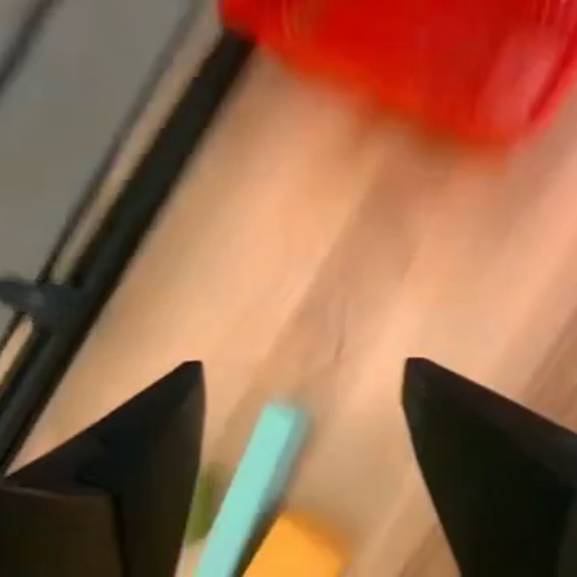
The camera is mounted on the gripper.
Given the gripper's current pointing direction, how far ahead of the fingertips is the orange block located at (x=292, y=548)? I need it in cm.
7.2 centimetres from the fingertips.
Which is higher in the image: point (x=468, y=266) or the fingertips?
Point (x=468, y=266) is higher in the image.
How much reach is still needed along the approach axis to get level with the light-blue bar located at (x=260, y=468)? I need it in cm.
7.5 centimetres forward.
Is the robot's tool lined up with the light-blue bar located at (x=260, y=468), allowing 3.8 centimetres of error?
no
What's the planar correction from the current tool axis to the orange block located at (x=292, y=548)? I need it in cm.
Shift 0.5 centimetres right and 12.1 centimetres down.
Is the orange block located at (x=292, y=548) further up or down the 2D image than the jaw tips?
The orange block located at (x=292, y=548) is further down in the 2D image.
